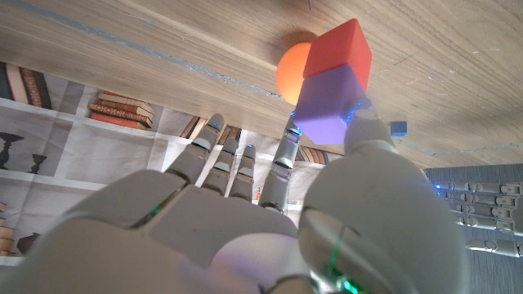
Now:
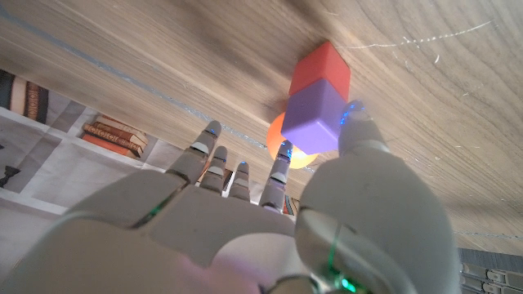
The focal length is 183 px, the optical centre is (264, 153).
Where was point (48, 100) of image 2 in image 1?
[46, 85]
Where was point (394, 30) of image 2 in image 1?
out of view
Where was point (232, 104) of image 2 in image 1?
[235, 51]
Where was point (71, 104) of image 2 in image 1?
[69, 84]
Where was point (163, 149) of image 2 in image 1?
[170, 117]
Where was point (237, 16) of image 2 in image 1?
out of view
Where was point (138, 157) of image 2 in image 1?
[149, 127]
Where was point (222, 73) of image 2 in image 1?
[221, 14]
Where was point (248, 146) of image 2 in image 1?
[254, 97]
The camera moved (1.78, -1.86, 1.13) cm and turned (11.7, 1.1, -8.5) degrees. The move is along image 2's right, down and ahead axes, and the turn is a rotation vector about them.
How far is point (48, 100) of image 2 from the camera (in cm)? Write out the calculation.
Match in image 1: (46, 85)
Lens distortion: small, but non-square pixels can throw off triangulation
Depth ≈ 45.8 cm
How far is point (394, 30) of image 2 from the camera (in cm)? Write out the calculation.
Match in image 1: out of view, so can't triangulate
Depth ≈ 14.4 cm
